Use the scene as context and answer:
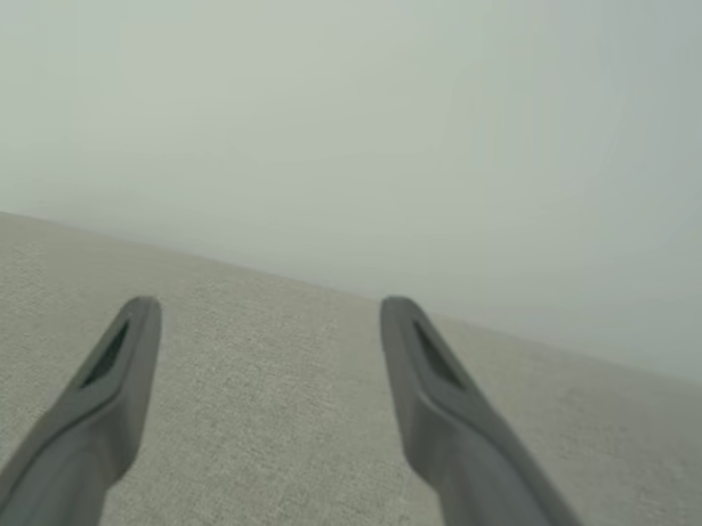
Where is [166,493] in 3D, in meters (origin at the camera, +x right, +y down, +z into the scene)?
(-0.088, 0.111, 0.253)

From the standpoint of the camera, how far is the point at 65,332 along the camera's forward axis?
0.35m

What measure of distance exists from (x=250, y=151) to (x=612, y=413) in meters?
0.43

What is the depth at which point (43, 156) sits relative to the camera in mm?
716

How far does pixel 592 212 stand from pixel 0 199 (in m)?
0.79

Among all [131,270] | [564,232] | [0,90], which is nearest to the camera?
[131,270]

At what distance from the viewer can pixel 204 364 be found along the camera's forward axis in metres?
0.34

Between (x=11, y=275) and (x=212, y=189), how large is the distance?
273 millimetres

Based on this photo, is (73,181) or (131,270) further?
(73,181)

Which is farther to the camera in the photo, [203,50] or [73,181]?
[73,181]

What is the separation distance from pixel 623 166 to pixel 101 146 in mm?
579

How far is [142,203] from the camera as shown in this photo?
2.275ft

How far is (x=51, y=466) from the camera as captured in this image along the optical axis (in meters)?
0.07

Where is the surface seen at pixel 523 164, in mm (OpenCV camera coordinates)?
(154, -89, 538)

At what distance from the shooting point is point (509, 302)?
596 mm

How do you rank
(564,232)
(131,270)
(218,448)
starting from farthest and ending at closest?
(564,232), (131,270), (218,448)

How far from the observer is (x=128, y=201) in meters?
0.70

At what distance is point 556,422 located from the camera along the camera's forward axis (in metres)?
0.34

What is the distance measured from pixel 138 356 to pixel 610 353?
0.58m

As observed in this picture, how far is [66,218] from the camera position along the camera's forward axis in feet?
2.46

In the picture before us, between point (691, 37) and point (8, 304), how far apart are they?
0.56 meters

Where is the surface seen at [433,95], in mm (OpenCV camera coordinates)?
(74, -155, 535)

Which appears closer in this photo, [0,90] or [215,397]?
[215,397]
